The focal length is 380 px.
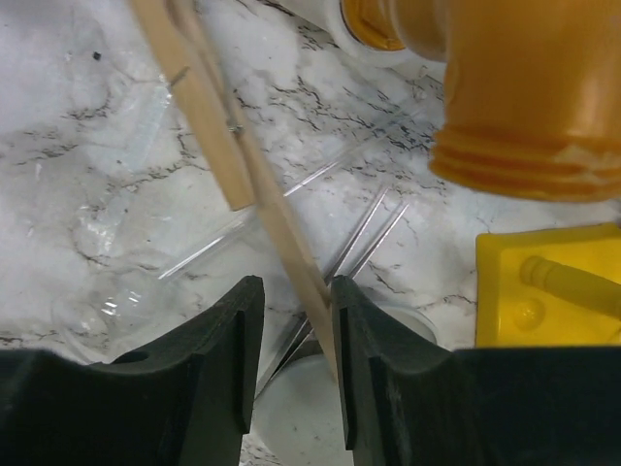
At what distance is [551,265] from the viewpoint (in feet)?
0.546

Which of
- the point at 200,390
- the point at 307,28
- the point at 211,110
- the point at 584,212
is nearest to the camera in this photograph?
the point at 200,390

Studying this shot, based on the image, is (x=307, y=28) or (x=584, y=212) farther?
(x=584, y=212)

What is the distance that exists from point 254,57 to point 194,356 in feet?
0.420

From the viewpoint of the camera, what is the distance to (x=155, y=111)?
6.08 inches

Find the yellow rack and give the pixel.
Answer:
(543, 292)

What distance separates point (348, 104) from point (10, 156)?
13.9 centimetres

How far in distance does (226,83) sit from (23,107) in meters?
0.079

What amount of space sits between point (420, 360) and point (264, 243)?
11.3cm

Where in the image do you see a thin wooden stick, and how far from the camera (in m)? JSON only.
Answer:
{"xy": [282, 228], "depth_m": 0.162}

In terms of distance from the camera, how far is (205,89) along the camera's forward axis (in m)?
0.137

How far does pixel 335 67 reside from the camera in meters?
0.163

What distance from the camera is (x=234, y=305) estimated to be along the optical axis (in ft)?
0.358

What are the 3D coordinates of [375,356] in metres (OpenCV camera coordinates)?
(0.012, 0.023, 0.072)

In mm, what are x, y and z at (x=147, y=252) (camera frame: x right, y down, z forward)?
(-72, 8, 164)

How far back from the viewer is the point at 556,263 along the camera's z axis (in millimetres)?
166

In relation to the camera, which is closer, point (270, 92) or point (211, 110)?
point (211, 110)

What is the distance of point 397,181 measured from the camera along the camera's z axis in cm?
17.7

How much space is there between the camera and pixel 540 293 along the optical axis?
18.3 cm
